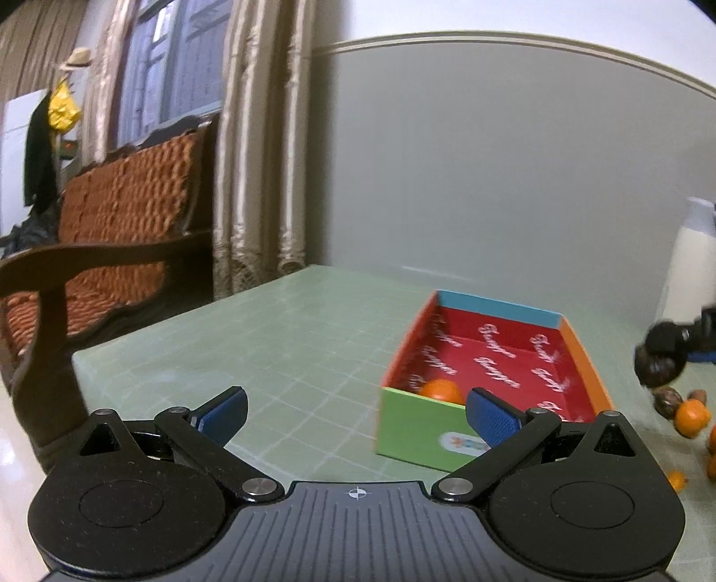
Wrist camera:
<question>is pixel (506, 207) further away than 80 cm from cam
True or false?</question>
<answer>False.</answer>
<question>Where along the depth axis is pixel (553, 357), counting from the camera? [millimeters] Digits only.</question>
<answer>355</answer>
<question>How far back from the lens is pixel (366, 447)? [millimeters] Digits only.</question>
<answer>225</answer>
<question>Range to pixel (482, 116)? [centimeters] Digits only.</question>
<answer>54.1</answer>
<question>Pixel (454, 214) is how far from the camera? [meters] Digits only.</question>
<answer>0.626</answer>
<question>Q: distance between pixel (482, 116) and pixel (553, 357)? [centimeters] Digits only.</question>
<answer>47.1</answer>
